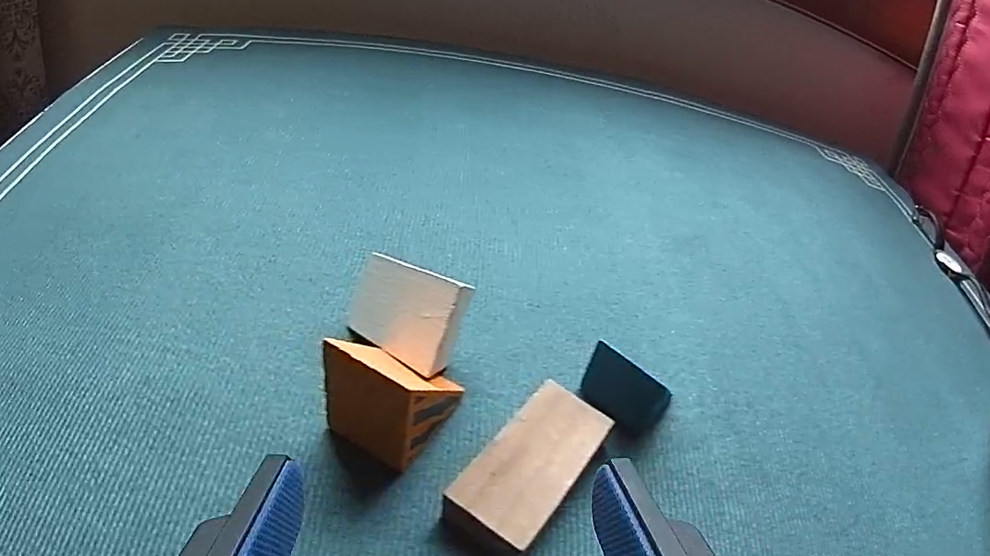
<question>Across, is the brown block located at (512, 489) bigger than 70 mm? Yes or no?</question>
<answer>No</answer>
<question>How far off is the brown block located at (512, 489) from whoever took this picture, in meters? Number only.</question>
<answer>0.157</answer>
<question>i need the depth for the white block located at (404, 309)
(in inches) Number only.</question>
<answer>7.1</answer>
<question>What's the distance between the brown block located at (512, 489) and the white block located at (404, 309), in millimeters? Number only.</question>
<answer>65</answer>
